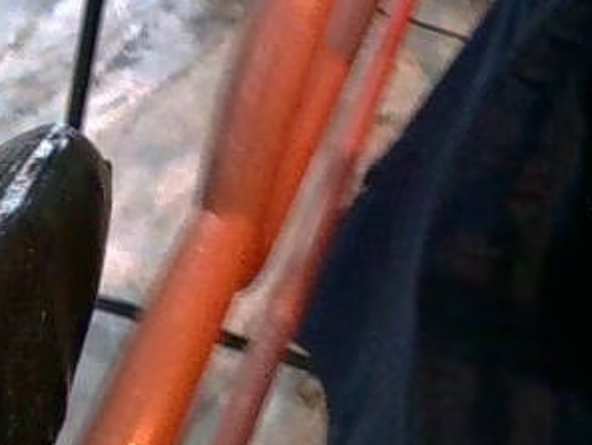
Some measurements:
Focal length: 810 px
Range to the spot at pixel x=196, y=348? Reply in plain English.
About 3.8 inches from the camera.

Where along the depth axis is the spot at pixel x=54, y=206, counting from the camera? Reply in plain English.
Approximately 3.3 inches.

Which of the spot at pixel x=168, y=44 or the spot at pixel x=0, y=238 is the shorter distance from the camera? Reply in plain English.
The spot at pixel x=0, y=238 is in front.

Order the spot at pixel x=52, y=230 and the spot at pixel x=543, y=104 by distance to the camera: which is closest? Reply in plain English.
The spot at pixel x=52, y=230 sits closer.

In this picture, how far from the camera is the spot at pixel x=515, y=136? Reply in plain English.
The spot at pixel x=515, y=136 sits about 7.4 inches away.

